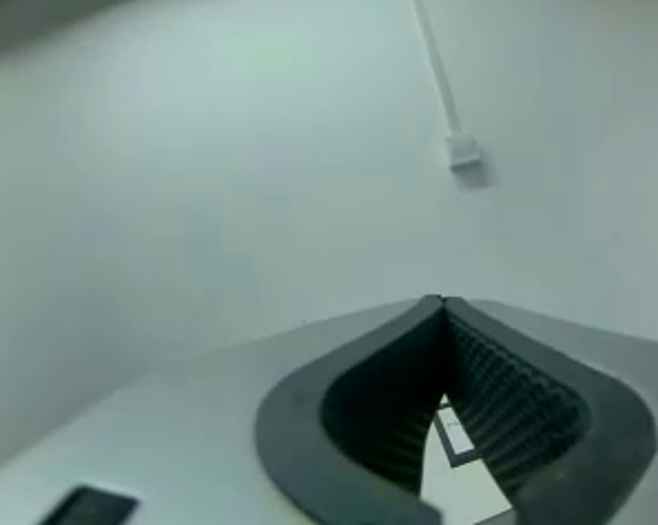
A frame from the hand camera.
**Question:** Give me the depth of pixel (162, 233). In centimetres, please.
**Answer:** 103.2 cm.

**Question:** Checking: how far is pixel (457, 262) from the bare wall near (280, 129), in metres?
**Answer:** They're about 0.641 m apart.

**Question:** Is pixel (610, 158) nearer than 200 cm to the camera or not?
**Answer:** Yes

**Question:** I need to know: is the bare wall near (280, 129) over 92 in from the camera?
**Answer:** No

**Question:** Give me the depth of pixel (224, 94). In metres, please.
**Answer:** About 0.986 m from the camera.

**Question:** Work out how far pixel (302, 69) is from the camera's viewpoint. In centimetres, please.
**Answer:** Somewhere near 94.2 cm.

